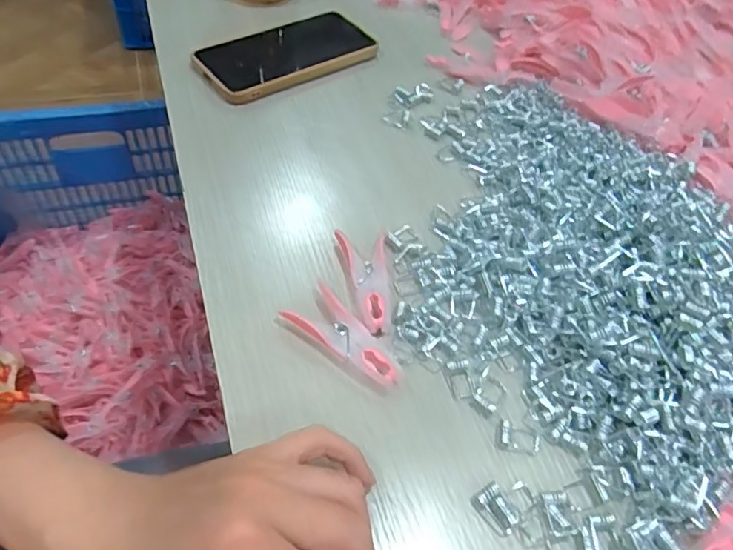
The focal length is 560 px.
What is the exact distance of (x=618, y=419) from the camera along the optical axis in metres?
0.307

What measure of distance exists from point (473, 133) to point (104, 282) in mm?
623

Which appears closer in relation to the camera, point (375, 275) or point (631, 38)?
point (375, 275)

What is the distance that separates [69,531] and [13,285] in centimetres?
77.6

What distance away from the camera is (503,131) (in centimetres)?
46.9

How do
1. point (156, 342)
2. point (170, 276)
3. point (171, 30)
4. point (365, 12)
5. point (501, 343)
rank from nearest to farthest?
point (501, 343) < point (171, 30) < point (365, 12) < point (156, 342) < point (170, 276)

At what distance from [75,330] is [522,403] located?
68.5 centimetres

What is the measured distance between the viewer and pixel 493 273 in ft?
1.190

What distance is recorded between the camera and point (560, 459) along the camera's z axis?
30.4 centimetres

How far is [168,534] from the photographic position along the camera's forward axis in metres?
0.215

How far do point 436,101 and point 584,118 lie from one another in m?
0.123

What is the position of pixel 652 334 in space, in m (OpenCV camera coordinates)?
(0.162, 0.034, 0.319)

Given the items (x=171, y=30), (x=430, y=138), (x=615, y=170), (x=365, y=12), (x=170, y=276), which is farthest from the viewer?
(x=170, y=276)

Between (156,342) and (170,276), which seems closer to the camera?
(156,342)

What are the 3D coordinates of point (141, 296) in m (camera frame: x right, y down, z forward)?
(-0.341, 0.032, 0.858)

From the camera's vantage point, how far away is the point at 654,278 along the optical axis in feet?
1.092

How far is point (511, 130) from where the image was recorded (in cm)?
47.1

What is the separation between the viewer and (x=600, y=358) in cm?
32.1

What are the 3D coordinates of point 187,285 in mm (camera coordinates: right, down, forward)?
(-288, 17, 910)

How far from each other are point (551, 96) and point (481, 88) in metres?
0.062

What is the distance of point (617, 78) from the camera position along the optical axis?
1.572 feet

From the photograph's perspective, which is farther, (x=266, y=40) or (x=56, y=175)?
(x=56, y=175)

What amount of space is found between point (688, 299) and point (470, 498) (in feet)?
0.557
